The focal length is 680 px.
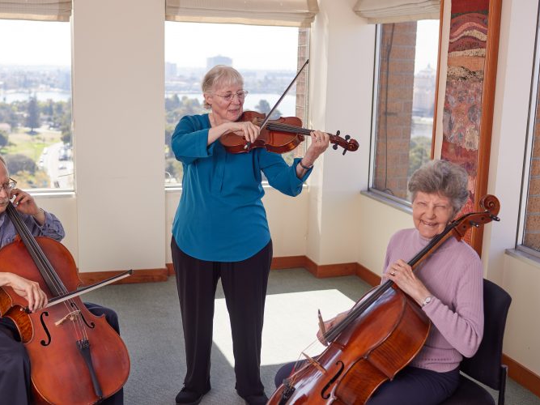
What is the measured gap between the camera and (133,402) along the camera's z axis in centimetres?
301

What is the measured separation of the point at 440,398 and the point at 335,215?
2824 millimetres

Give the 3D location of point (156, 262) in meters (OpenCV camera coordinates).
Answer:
(-0.79, 0.41, 4.72)

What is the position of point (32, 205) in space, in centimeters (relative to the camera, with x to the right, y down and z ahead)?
(-90, 1, 257)

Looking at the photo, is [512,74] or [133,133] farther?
[133,133]

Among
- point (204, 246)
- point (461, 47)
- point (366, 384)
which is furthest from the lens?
point (461, 47)

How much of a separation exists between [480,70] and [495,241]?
2.69 ft

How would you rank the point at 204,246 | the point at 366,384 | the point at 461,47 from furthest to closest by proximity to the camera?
the point at 461,47 → the point at 204,246 → the point at 366,384

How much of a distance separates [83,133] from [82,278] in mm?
964

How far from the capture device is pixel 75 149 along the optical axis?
4404 millimetres

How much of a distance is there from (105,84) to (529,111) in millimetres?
2558

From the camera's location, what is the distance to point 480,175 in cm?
332

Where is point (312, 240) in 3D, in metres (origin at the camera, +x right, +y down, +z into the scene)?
(0.31, 0.28, 5.00)

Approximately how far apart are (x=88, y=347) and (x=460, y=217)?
126cm

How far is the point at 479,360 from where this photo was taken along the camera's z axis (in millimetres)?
2177

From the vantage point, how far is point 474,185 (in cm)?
338

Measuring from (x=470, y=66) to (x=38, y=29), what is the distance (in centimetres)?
275

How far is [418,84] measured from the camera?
4.32 meters

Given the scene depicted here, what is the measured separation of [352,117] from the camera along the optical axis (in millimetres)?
4698

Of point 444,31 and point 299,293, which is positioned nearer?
point 444,31

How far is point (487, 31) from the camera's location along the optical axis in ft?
10.5

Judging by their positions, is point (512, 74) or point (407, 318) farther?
point (512, 74)

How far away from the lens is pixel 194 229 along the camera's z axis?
2745 millimetres
